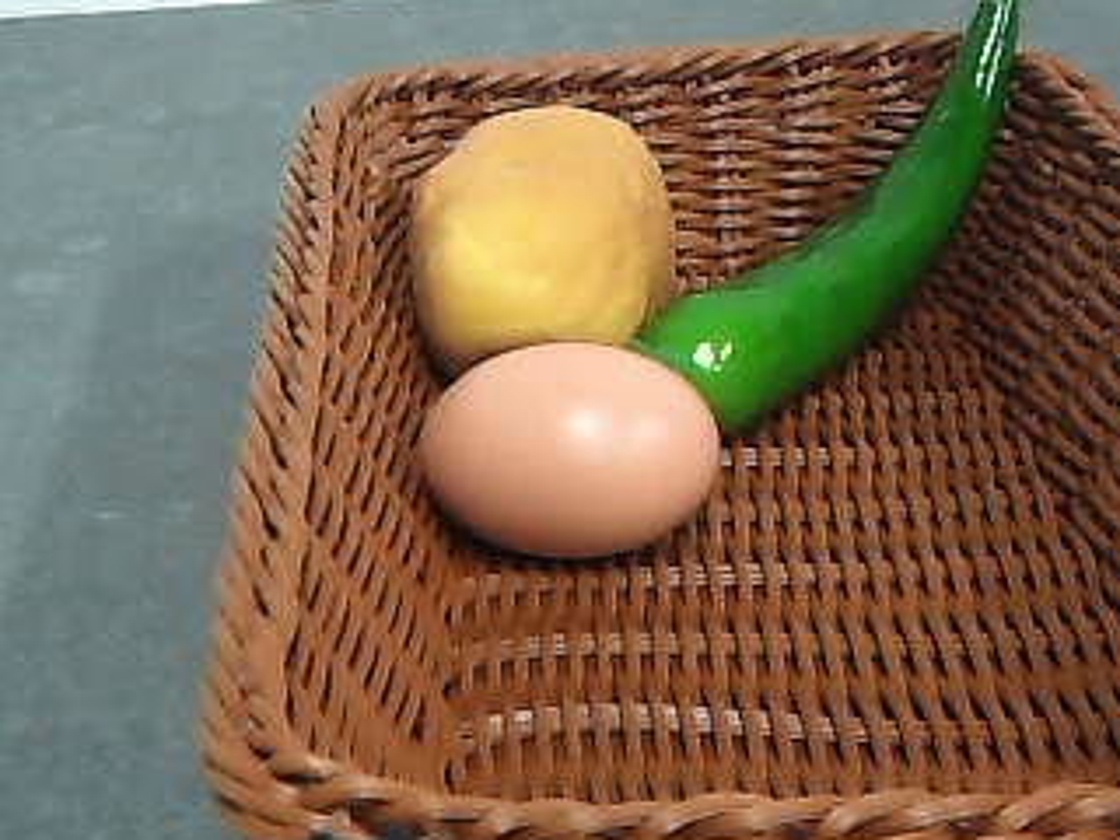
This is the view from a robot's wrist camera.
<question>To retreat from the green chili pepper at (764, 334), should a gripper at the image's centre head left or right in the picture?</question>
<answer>Left.</answer>
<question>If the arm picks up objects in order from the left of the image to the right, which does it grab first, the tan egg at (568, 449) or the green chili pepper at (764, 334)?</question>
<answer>The tan egg.</answer>
